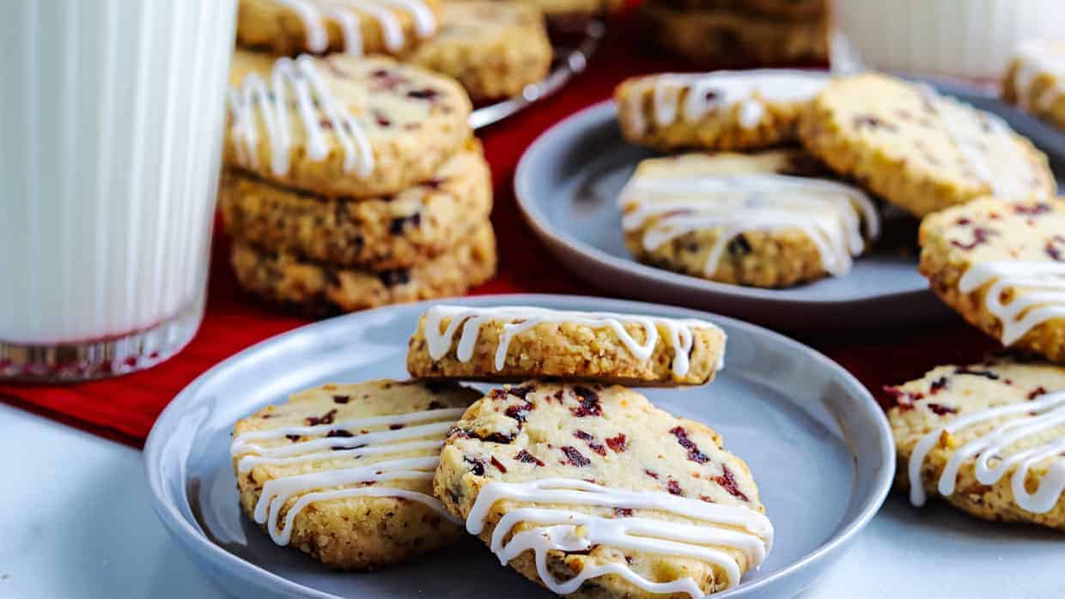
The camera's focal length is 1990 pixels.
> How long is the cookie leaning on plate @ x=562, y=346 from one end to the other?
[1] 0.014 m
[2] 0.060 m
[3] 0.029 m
[2] 0.060 m
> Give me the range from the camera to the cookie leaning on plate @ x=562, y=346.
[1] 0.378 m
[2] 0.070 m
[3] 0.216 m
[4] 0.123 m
[1] 0.378 m
